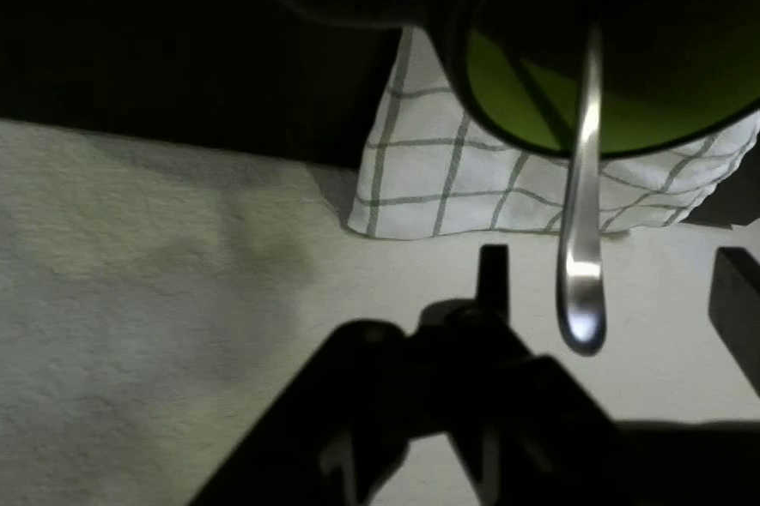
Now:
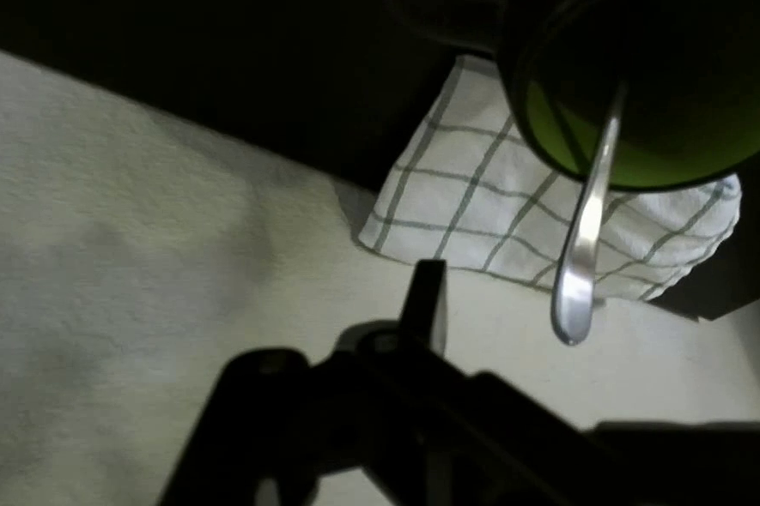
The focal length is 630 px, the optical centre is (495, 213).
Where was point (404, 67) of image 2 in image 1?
[349, 34]
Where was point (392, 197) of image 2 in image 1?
[373, 177]
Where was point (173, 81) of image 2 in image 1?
[101, 100]
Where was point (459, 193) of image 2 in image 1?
[446, 157]
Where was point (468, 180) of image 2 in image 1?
[452, 142]
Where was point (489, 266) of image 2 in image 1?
[496, 223]
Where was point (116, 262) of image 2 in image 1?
[87, 313]
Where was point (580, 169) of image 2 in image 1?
[560, 143]
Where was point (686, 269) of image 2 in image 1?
[710, 188]
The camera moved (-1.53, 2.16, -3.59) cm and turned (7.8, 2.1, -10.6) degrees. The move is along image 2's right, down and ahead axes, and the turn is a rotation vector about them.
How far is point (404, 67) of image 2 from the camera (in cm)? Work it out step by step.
In image 1: (349, 34)
Lens distortion: small
Corrected for the turn = (349, 34) rotated by (-7.8, -2.1, 10.6) degrees = (356, 97)
Disparity in x = 356 - 404 = -48 px
Pixels from centre = 356 - 495 = -139 px
Depth = (focal length * move right - pixels from centre * move ahead) / disparity = (630 * (-1.53) - (-139) * (-3.59)) / (-48) = (-963.9 - 499.01) / (-48) = -1462.91 / (-48) = 30.5 cm
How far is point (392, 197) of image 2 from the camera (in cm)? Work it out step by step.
In image 1: (373, 177)
Lens distortion: small
Corrected for the turn = (373, 177) rotated by (-7.8, -2.1, 10.6) degrees = (350, 238)
Disparity in x = 350 - 392 = -42 px
Pixels from centre = 350 - 495 = -145 px
Depth = (focal length * move right - pixels from centre * move ahead) / disparity = (630 * (-1.53) - (-145) * (-3.59)) / (-42) = (-963.9 - 520.55) / (-42) = -1484.45 / (-42) = 35.3 cm
